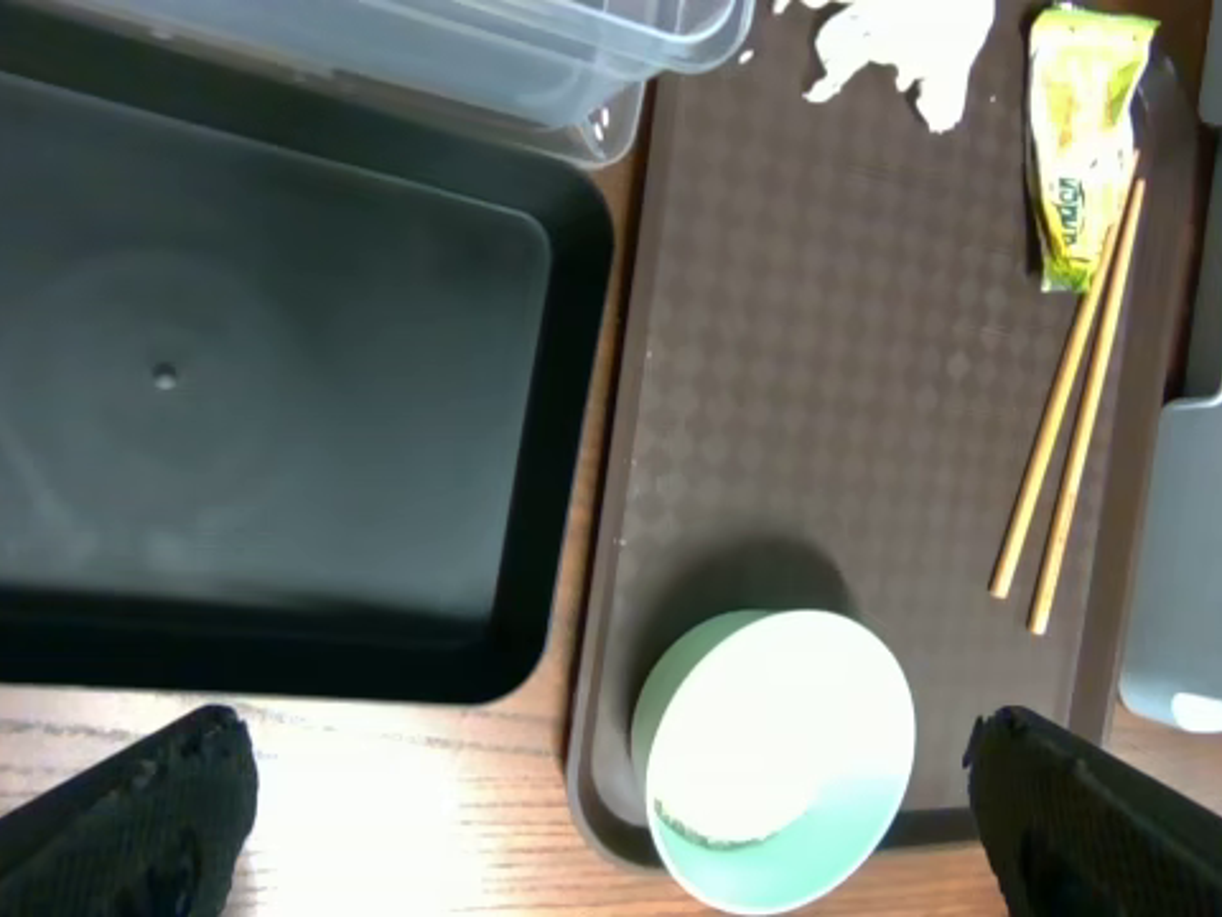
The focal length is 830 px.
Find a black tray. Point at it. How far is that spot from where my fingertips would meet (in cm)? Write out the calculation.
Where the fingertips would meet: at (602, 752), depth ≈ 9.5 cm
Black tray: at (199, 304), depth ≈ 27.4 cm
Forward = object depth - fingertip depth = 27.4 - 9.5 = 17.9 cm
Right of the fingertips ≈ -13.6 cm
Down from the fingertips ≈ -8.5 cm
Distance = √(forward² + right² + down²) = √(17.9² + (-13.6)² + (-8.5)²) = 24.0 cm
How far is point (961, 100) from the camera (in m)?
0.37
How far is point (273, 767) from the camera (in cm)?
29.2
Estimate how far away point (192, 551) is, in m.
0.28
